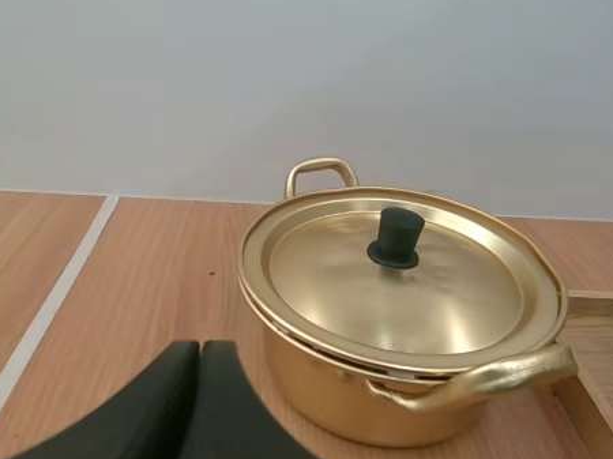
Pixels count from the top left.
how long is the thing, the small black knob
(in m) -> ~0.032 meters
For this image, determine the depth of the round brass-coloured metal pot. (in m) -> ~0.244 meters
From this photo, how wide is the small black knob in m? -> ~0.021 meters
